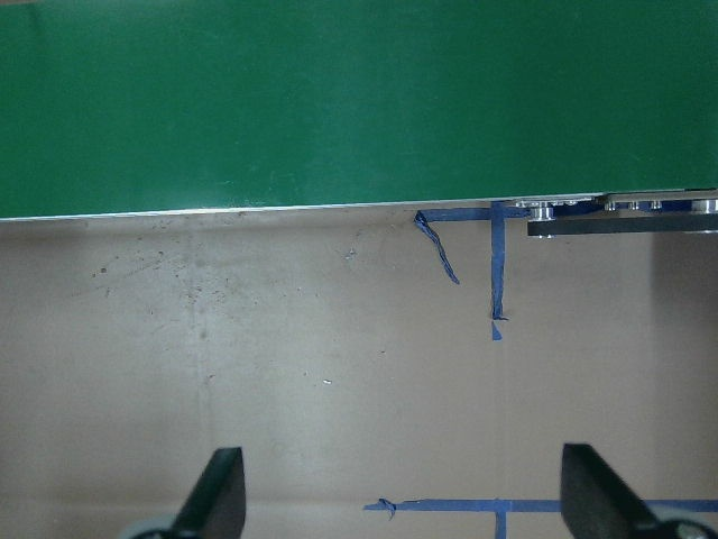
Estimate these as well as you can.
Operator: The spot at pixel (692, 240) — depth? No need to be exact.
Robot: approximately 40cm
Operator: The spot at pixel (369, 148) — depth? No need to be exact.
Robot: approximately 35cm
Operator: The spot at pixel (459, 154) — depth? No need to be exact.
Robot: approximately 34cm
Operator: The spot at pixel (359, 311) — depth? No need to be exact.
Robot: approximately 43cm
